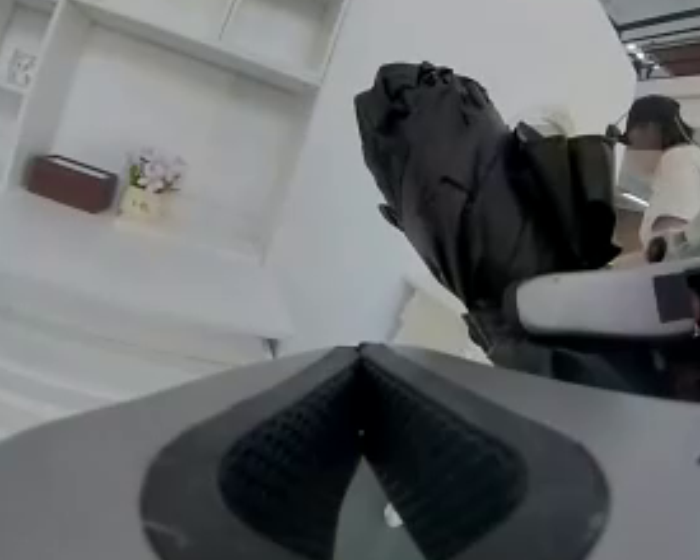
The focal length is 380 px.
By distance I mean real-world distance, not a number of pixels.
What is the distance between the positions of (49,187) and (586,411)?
3.740 ft

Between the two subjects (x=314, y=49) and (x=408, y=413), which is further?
(x=314, y=49)

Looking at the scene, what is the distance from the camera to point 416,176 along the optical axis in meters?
0.178

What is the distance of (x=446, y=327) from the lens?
1.331 meters

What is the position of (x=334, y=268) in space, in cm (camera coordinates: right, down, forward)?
(-5.3, -3.8, 136.0)

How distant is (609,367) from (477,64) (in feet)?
4.820

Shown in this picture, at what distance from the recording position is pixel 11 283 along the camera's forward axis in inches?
23.53

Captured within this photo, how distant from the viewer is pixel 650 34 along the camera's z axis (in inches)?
132.16

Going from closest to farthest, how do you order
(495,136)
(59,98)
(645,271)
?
(645,271) < (495,136) < (59,98)

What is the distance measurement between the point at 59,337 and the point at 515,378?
0.774m

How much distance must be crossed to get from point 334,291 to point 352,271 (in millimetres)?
95

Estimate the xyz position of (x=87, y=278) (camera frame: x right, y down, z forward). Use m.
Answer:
(-0.447, 0.023, 0.604)

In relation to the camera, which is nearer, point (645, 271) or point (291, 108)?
point (645, 271)

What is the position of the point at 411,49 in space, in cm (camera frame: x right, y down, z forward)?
(22.4, -79.4, 116.3)

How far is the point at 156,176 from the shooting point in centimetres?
91.0

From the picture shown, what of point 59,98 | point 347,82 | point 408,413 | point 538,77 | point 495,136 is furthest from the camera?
point 538,77

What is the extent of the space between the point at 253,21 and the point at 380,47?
0.446 meters

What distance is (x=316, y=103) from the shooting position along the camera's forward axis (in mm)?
913

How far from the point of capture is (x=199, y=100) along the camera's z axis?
3.350 ft

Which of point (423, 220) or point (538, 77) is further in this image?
point (538, 77)

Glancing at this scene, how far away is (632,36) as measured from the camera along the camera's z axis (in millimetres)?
3548

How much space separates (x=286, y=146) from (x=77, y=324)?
0.767m

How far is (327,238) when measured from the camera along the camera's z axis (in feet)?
4.289
